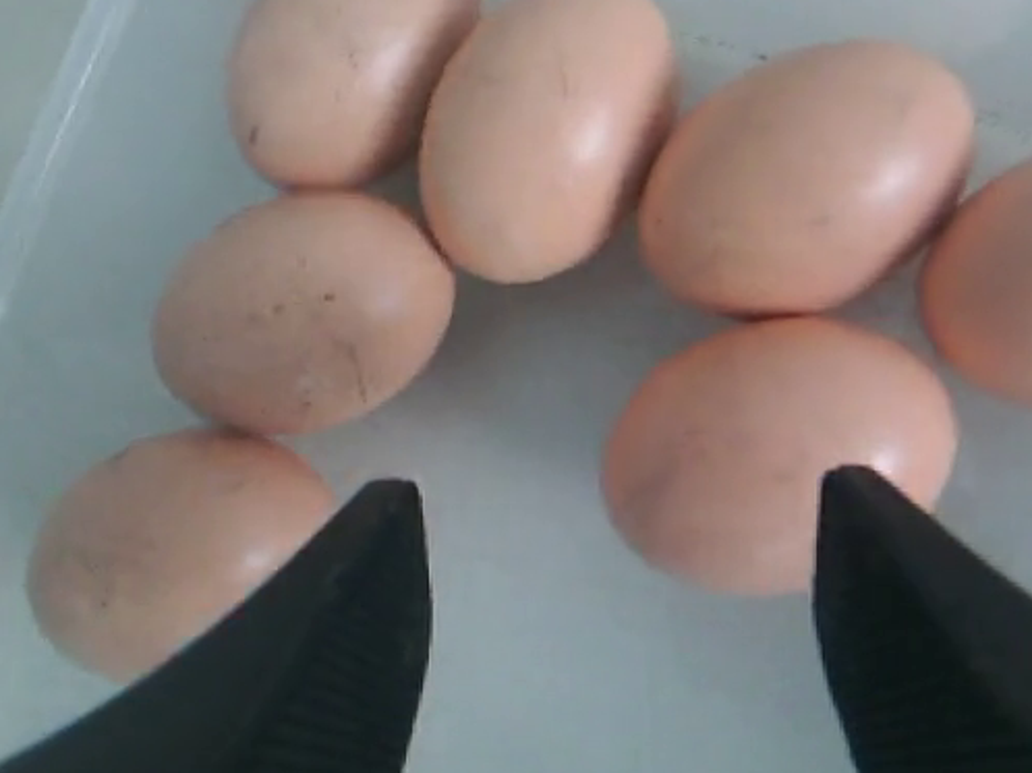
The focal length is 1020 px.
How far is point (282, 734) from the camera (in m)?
0.073
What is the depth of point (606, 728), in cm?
20.0
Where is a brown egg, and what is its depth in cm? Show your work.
Position in the image: (722, 448)
Edges: (629, 542), (917, 358)
Span in the image = sqrt((917 - 629)^2 + (542 - 358)^2) = 342 px
Physical span ≈ 5.4 cm
Depth = focal length * physical span / span in the image = 1020 * 5.4 / 342 = 16.1 cm
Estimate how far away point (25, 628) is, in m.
0.231
